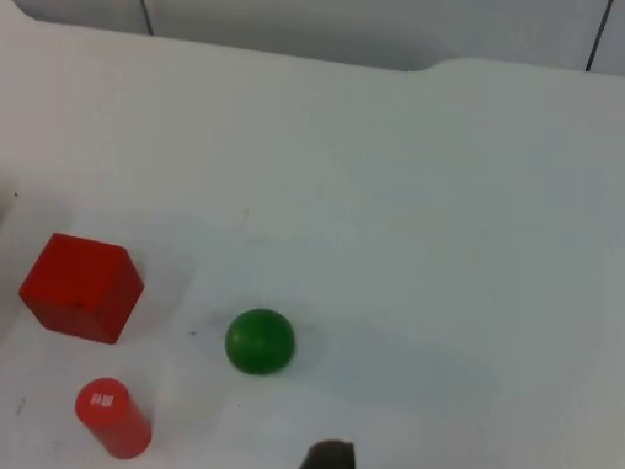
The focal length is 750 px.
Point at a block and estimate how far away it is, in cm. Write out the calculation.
Pixel: (81, 289)
Endpoints: (36, 263), (130, 311)
Size in pixels = sqrt((130 - 36)^2 + (311 - 263)^2) = 106 px
True size ≈ 6.5 cm
Distance = focal length * true size / size in pixels = 750 * 6.5 / 106 = 46.0 cm
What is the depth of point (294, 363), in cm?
49.8
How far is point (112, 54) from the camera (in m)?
0.650
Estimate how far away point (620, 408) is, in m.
0.491
